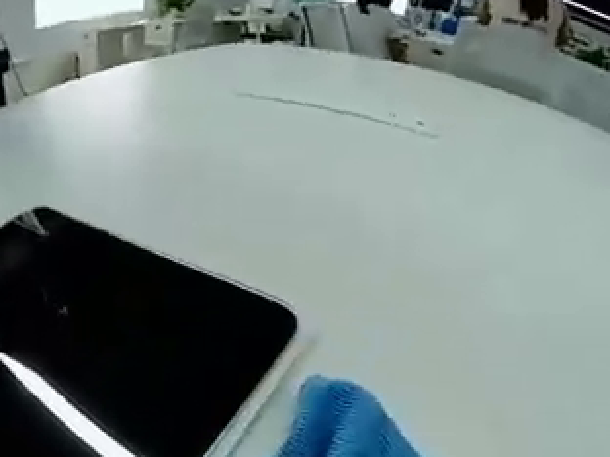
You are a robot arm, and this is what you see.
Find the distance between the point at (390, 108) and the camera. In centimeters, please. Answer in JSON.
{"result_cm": 53.8}

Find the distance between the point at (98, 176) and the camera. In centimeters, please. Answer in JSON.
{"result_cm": 30.9}

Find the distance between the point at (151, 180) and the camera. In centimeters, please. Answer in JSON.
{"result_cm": 30.1}

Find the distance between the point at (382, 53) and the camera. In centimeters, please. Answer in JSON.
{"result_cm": 225.9}

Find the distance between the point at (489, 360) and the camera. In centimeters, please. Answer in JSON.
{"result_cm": 16.5}

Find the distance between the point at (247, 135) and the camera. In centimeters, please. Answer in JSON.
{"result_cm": 39.6}

